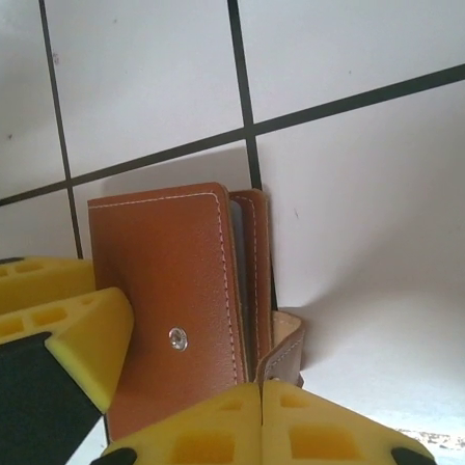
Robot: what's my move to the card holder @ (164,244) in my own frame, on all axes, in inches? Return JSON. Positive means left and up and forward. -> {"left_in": 1.3, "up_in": 0.5, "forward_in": 2.3}
